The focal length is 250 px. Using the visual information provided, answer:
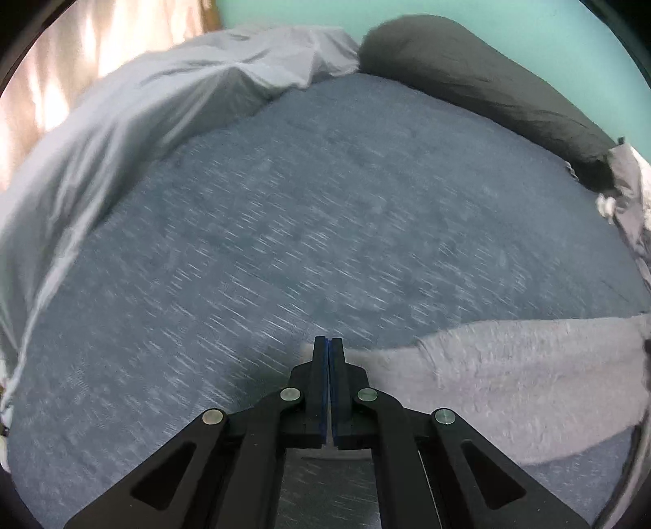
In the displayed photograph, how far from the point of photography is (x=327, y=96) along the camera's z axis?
1.304ft

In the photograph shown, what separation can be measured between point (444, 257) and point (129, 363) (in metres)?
0.273

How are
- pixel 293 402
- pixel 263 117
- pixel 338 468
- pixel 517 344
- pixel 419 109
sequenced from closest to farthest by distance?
1. pixel 293 402
2. pixel 338 468
3. pixel 517 344
4. pixel 263 117
5. pixel 419 109

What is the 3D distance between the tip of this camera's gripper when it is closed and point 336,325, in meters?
0.041

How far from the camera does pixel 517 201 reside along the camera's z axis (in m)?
0.269

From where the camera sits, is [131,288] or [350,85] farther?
[350,85]

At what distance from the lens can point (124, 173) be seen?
0.215 meters

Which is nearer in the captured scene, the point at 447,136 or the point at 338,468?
the point at 338,468

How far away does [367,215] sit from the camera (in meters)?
0.228

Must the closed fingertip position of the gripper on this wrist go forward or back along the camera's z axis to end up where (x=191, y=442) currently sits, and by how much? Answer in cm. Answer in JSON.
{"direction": "back", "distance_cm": 7.8}

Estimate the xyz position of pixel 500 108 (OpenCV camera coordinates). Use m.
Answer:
(0.422, -0.411, 0.395)

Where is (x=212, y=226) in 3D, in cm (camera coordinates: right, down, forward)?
(-10.6, -4.7, 21.3)

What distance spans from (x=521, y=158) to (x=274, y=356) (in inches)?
22.00

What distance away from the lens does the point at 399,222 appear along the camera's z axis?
8.84 inches

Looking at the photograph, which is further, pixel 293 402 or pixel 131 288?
pixel 131 288

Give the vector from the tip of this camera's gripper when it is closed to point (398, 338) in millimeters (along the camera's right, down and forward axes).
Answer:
(50, 8, 36)

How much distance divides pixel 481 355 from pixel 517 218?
0.211 meters

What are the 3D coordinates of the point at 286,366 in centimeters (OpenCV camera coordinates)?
(-2.6, 5.7, 15.3)

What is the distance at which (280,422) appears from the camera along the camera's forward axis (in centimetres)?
6.8

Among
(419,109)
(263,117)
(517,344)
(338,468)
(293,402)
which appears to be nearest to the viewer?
(293,402)

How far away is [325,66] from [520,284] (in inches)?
24.07

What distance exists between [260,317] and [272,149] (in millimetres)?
225

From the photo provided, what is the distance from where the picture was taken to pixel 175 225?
20.6cm

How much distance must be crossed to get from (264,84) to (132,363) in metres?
0.468

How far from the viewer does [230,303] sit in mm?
174

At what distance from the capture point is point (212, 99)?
0.914 ft

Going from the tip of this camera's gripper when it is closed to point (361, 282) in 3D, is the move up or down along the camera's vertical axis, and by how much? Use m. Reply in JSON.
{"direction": "up", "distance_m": 0.031}
